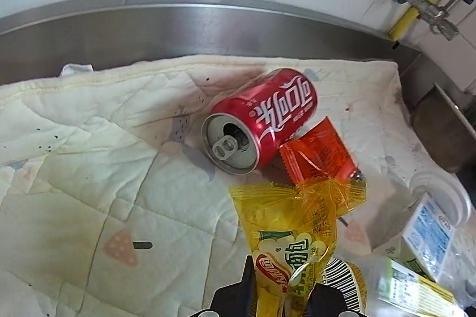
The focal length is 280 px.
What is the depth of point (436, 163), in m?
0.466
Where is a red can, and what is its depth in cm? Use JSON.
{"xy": [265, 118], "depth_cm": 19.7}
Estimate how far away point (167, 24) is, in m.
0.159
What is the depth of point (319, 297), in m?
0.094
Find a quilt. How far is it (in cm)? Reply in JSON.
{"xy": [52, 183], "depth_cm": 14.7}
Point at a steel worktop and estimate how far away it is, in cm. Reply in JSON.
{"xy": [186, 26], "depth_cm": 17.2}
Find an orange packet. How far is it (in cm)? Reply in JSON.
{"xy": [316, 154], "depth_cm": 23.6}
